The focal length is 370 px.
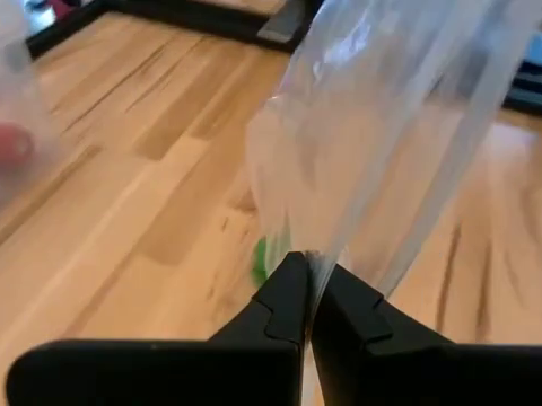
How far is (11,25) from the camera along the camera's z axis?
11.49 inches

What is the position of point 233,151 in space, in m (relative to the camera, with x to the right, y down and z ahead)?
(-0.044, -0.060, 0.427)

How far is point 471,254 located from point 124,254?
1.082ft

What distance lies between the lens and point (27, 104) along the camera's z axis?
0.350m

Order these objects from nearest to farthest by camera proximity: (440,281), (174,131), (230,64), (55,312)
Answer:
1. (55,312)
2. (440,281)
3. (174,131)
4. (230,64)

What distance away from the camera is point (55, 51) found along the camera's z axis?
21.43 inches

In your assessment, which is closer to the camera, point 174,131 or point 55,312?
point 55,312

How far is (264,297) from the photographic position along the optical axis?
0.075 metres

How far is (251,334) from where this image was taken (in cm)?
6.0

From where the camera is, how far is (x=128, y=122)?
0.448 m

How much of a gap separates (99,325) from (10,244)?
12.8cm

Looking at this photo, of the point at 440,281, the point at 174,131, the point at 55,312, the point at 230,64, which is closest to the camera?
the point at 55,312

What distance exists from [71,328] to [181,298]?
0.089m

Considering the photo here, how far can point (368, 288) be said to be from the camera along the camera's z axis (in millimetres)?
78

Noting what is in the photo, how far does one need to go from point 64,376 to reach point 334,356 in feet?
0.174

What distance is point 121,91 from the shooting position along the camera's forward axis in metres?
0.488

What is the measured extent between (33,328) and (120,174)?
6.82 inches

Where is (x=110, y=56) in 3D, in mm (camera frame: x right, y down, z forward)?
(-241, -219, 540)

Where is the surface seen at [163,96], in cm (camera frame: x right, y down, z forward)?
(-14.4, -14.2, 48.5)

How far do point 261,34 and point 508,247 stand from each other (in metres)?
0.444

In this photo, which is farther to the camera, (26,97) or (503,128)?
(503,128)

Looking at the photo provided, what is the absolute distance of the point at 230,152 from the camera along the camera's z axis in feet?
1.394

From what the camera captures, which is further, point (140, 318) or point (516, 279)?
point (516, 279)
